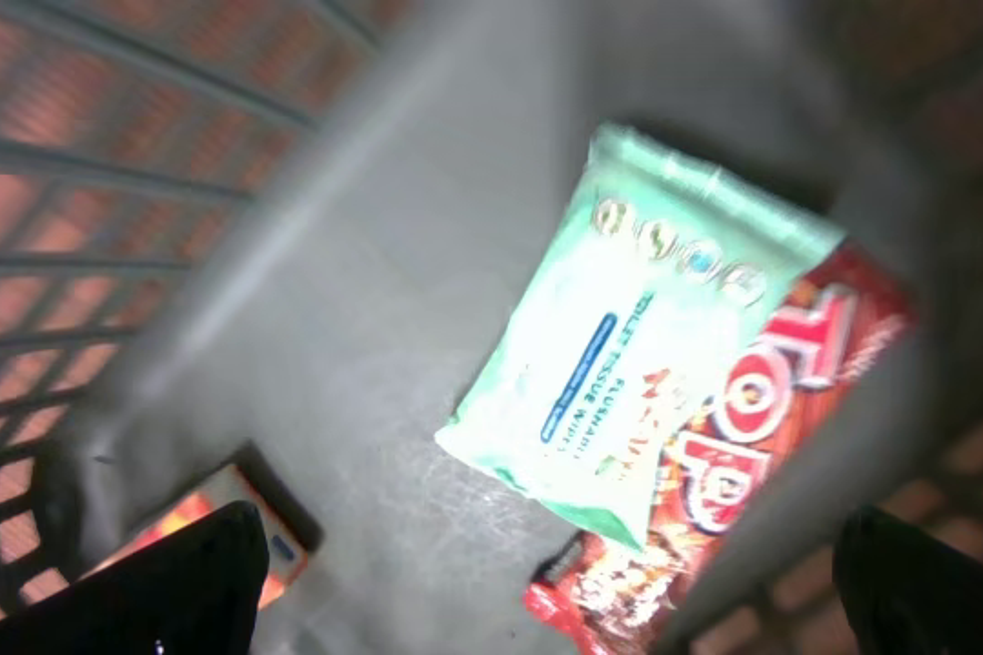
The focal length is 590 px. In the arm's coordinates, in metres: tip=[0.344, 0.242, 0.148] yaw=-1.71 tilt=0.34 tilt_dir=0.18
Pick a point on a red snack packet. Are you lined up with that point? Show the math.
Red snack packet: at (607, 590)
Going straight down, the gripper lands at: (576, 386)
Gap right in the image ≈ 0.012 m
Gap up in the image ≈ -0.080 m
Image right, in the arm's axes = (cos(yaw), sin(yaw)) = (cos(-1.71), sin(-1.71)) = (-0.139, -0.990)
Image up, in the arm's axes = (-sin(yaw), cos(yaw)) = (0.990, -0.139)
Move = gap right × image right + gap up × image up = 0.012 × (-0.139, -0.990) + (-0.080) × (0.990, -0.139) = (-0.081, -0.001) m
Target = tip + move = (0.344, 0.242) + (-0.081, -0.001) = (0.263, 0.241) m
Length of the move = √((-0.081)² + (-0.001)²) = 0.081 m
Lined up (within 0.02 m)? 0.081 ≥ 0.02, so no
